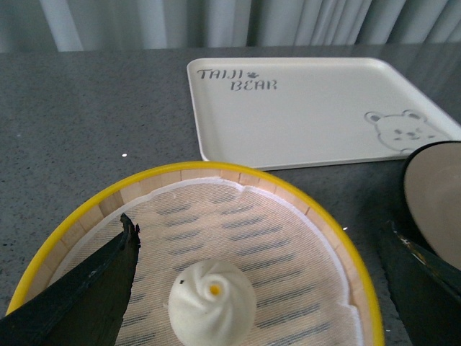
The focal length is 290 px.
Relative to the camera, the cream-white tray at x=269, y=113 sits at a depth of 42.1 centimetres.
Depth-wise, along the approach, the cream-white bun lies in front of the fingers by 3.1 centimetres.
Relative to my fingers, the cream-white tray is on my right.
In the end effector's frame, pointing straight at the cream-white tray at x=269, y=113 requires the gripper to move down.
